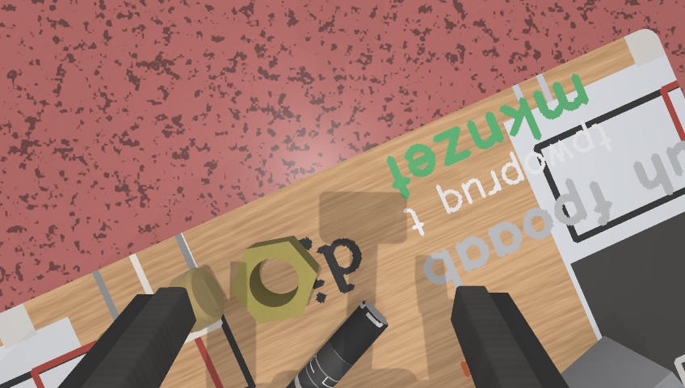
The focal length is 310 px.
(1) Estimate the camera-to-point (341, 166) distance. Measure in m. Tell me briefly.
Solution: The distance from the camera to point (341, 166) is 0.176 meters.
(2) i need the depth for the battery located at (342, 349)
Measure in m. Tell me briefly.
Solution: The battery located at (342, 349) has a depth from the camera of 0.158 meters.
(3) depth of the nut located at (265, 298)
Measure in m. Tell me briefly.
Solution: In this image, the depth of the nut located at (265, 298) is roughly 0.162 meters.
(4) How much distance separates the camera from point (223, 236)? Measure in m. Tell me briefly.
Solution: From where the picture was taken, point (223, 236) is about 0.174 meters away.
